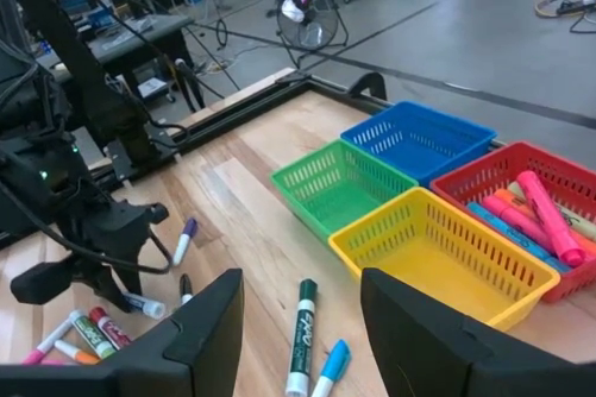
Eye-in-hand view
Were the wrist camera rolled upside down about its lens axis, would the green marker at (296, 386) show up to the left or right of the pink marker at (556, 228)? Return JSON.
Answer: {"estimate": "right"}
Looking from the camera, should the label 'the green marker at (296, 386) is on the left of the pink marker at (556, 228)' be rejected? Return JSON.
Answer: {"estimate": "no"}
